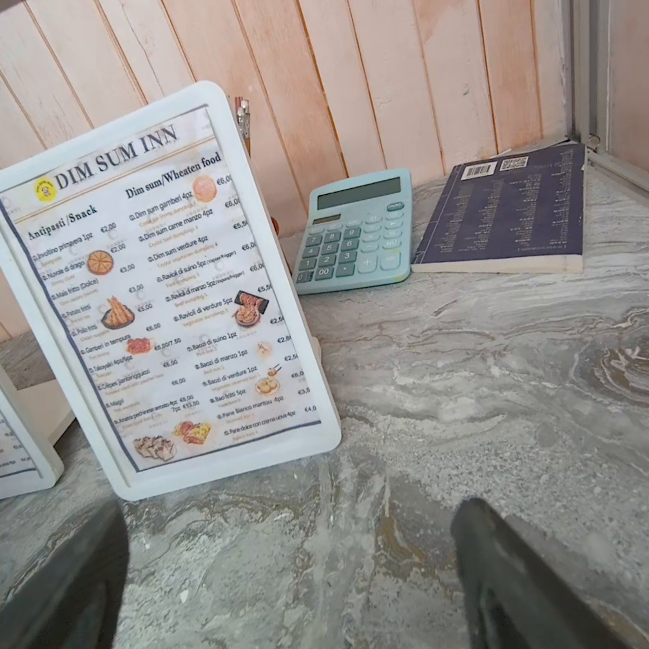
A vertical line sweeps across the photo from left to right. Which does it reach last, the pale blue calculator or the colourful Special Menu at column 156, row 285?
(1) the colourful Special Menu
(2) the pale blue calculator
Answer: (2)
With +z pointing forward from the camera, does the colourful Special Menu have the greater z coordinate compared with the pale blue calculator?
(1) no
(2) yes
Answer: (1)
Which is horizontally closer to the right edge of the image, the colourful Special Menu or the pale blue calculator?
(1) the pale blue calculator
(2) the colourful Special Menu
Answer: (1)
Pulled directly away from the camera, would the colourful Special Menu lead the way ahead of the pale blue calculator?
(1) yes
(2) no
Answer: (2)
